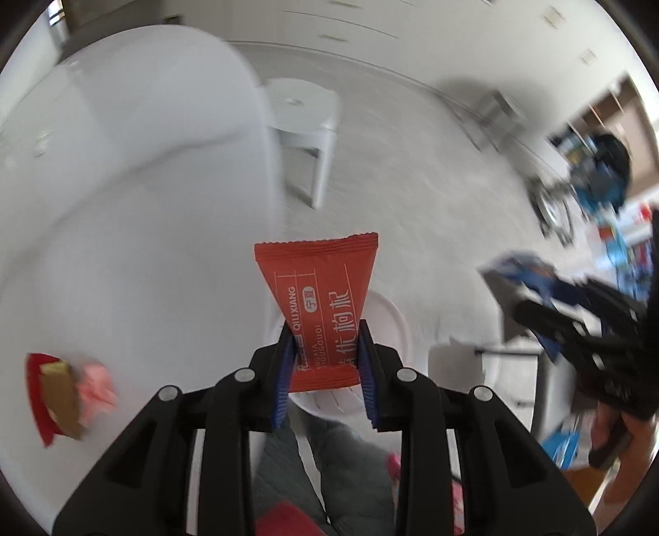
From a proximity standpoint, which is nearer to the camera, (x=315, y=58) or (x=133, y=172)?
(x=133, y=172)

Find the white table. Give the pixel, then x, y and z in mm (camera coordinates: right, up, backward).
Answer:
(136, 231), at (-172, 35, -183)

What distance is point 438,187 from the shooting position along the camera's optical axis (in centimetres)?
123.2

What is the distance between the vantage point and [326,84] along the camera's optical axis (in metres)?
1.273

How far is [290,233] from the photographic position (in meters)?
1.005

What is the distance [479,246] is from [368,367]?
4.585 feet

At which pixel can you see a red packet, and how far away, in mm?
[319,313], 106 mm

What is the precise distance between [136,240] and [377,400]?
22.6 cm

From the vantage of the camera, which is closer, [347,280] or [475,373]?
[347,280]

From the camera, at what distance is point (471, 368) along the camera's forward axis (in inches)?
40.97

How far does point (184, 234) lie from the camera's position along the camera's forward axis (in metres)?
0.193

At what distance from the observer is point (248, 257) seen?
0.657ft

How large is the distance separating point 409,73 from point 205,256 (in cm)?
199.2

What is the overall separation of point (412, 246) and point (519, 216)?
3.447 feet

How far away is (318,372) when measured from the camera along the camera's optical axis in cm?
10.9

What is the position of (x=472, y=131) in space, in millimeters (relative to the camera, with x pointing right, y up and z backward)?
(1118, 1047, -1471)

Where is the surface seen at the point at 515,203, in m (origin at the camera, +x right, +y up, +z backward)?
(1.358, 0.470, -1.393)

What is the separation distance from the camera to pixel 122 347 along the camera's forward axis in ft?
0.521

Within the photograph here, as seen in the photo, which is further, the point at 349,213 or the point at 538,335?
the point at 349,213
